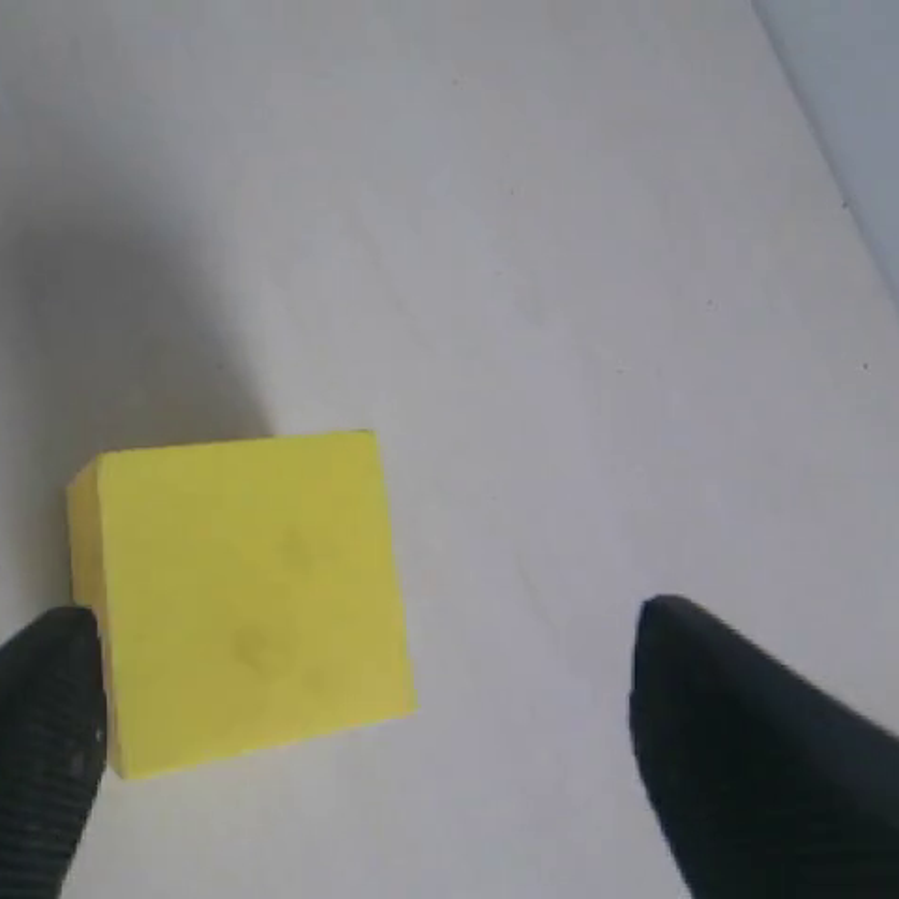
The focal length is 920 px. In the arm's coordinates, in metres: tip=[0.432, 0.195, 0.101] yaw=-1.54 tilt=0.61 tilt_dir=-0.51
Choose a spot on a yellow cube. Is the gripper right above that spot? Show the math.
Yellow cube: at (235, 562)
Where the gripper would land: (244, 632)
Offset right in the image ≈ -0.003 m
Offset up in the image ≈ 0.013 m
Image right, in the arm's axes = (cos(yaw), sin(yaw)) = (cos(-1.54), sin(-1.54)) = (0.031, -1.000)
Image up, in the arm's axes = (-sin(yaw), cos(yaw)) = (1.000, 0.031)
Move = offset right * image right + offset up * image up = -0.003 * (0.031, -1.000) + 0.013 * (1.000, 0.031) = (0.013, 0.003) m
New position = tip + move = (0.432, 0.195) + (0.013, 0.003) = (0.445, 0.198) m
Length of the move = sqrt(0.013^2 + 0.003^2) = 0.013 m
Lined up (within 0.02 m)? 0.013 < 0.02, so yes
